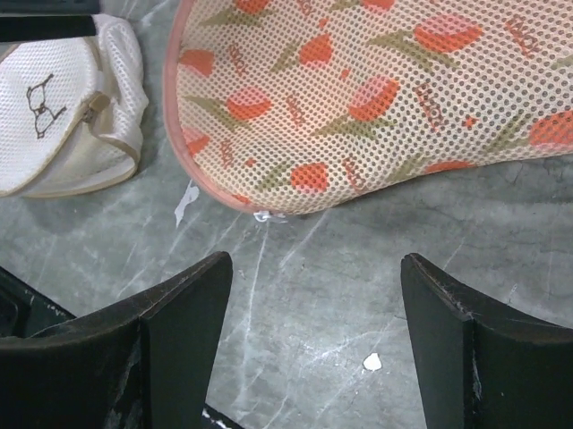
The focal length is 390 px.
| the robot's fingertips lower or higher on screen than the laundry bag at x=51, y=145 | lower |
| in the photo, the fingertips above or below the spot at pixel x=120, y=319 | above |
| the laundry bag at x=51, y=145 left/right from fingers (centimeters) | 22.0 to the left |
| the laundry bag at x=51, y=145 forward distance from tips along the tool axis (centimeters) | 15.9 |
